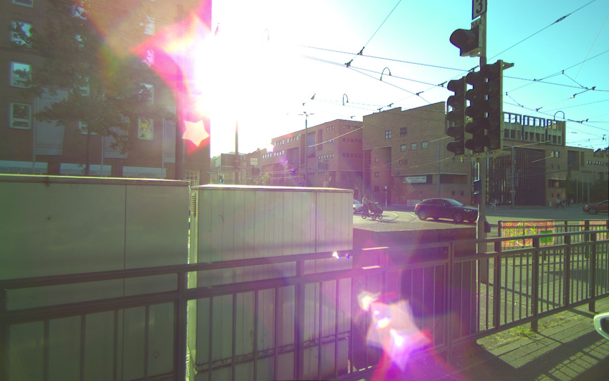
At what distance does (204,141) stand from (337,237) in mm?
19949

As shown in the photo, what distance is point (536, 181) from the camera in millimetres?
70581

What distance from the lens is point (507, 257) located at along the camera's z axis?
26.3ft

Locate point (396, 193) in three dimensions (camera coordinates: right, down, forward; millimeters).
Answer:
(20109, 61, 69977)

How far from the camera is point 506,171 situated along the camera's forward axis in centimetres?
5952

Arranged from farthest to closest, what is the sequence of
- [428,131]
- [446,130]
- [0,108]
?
[428,131] → [0,108] → [446,130]

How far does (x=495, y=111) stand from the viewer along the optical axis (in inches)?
195

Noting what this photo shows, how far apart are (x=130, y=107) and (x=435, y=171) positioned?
5184 centimetres

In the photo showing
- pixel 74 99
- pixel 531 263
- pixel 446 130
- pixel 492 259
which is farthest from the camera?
pixel 74 99

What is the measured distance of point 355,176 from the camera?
2808 inches

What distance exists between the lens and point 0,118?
21248 millimetres

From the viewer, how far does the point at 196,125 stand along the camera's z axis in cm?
2741

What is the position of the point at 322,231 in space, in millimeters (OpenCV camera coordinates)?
(690, 1622, 13764)

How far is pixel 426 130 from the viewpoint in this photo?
2539 inches

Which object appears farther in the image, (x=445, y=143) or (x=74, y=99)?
(x=74, y=99)

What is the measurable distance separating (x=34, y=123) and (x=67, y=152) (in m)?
4.86

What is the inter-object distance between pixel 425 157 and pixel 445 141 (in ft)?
207

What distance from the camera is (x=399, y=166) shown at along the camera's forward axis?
228 feet

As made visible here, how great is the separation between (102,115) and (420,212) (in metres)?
19.8

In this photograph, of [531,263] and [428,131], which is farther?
[428,131]

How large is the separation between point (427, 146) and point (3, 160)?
206 feet

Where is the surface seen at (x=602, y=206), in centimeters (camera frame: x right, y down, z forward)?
(3216, 148, 3400)

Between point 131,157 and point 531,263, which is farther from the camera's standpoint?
point 131,157
